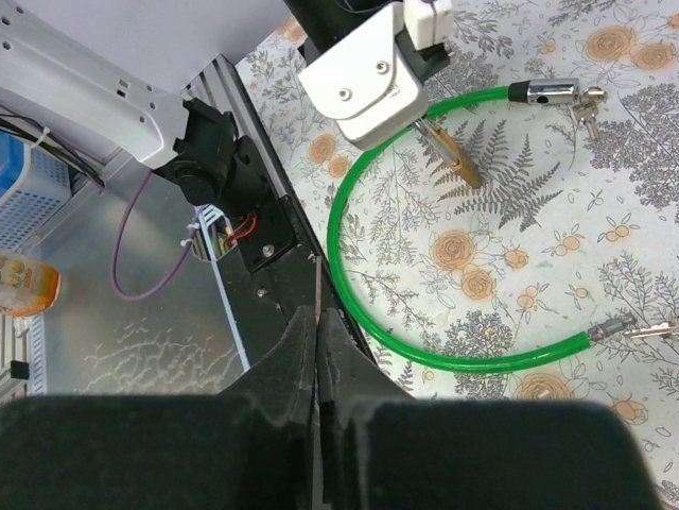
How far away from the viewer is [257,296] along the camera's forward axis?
51.8 cm

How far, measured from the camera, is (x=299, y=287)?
0.497m

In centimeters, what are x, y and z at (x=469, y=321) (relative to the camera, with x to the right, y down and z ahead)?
(11.2, 5.7, 40.1)

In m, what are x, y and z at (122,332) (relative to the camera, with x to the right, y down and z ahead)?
(-0.296, 0.105, 0.611)

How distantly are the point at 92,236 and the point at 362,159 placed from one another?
0.485 meters

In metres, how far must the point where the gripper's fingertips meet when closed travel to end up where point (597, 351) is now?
0.288

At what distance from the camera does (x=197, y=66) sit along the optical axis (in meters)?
0.742

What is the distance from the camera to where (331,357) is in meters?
0.098

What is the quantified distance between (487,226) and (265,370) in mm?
368

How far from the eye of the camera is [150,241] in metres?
0.649

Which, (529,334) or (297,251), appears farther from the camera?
(297,251)

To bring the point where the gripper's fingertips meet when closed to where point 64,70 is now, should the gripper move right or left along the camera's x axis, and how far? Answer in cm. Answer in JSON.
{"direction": "left", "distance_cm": 21.7}

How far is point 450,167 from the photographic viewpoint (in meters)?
0.463

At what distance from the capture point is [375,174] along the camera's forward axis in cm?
50.5

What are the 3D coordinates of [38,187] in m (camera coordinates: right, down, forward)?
(-0.503, -0.113, 0.742)

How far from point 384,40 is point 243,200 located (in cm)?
36.0

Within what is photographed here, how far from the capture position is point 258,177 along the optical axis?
554 millimetres

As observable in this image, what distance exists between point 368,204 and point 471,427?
0.466 meters

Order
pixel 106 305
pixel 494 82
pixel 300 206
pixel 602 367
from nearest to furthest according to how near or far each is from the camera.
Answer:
pixel 602 367 < pixel 494 82 < pixel 300 206 < pixel 106 305

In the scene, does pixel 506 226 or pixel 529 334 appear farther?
pixel 506 226

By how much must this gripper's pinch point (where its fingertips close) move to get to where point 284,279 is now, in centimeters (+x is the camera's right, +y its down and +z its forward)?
(-5.5, 0.8, 36.1)

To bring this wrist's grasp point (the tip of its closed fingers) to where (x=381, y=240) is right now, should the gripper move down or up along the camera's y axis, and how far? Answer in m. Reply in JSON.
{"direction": "up", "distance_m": 0.035}

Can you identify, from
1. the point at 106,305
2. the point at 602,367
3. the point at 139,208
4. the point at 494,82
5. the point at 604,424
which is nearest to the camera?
the point at 604,424

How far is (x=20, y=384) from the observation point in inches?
26.50

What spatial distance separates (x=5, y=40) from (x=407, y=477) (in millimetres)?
429

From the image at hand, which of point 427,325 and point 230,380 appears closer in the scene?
point 427,325

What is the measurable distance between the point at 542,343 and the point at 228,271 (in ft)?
1.157
